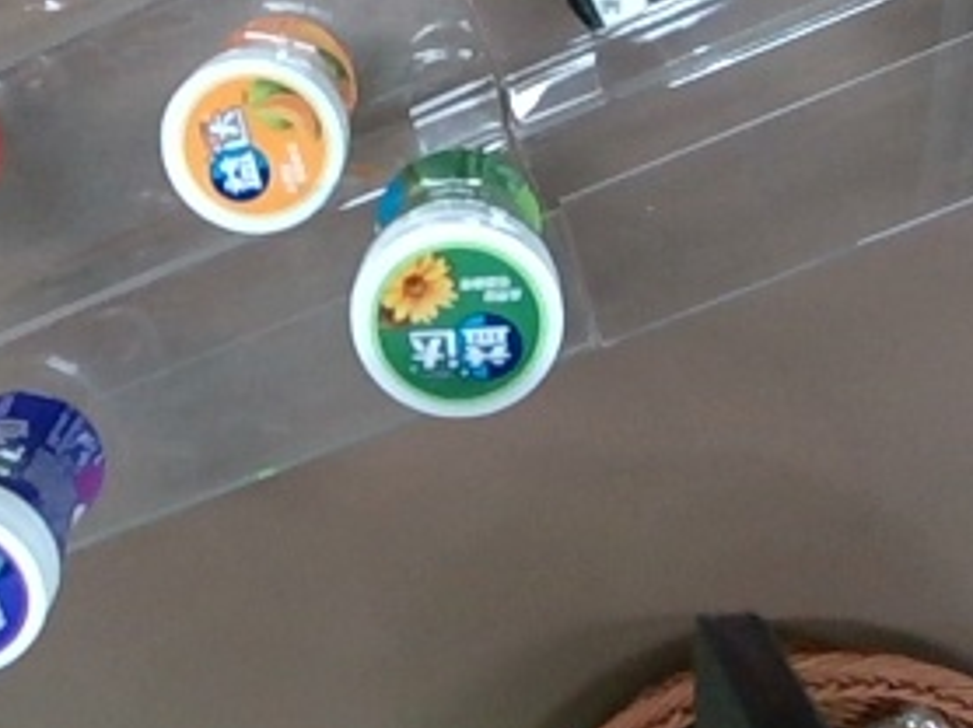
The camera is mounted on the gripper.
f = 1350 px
the green gum breadth	5.5 cm
